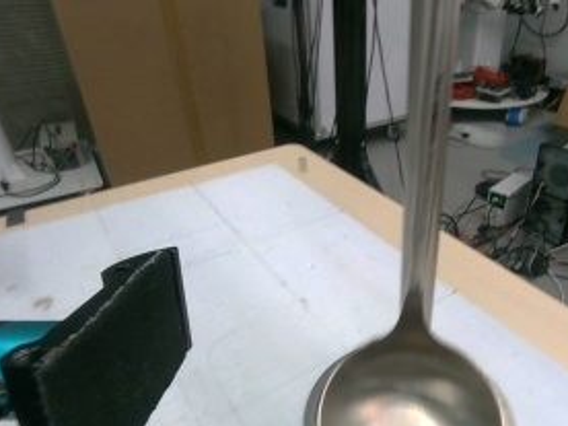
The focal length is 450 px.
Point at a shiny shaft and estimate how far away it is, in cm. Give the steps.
Pixel: (427, 165)
Opposite edges: (406, 160), (443, 163)
Span in the image = sqrt((443 - 406)^2 + (163 - 160)^2) = 37 px
Physical span ≈ 1.6 cm
Distance = focal length * physical span / span in the image = 450 * 1.6 / 37 = 19.5 cm
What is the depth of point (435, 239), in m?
0.226
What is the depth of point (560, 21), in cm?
295.8
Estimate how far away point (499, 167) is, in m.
2.261
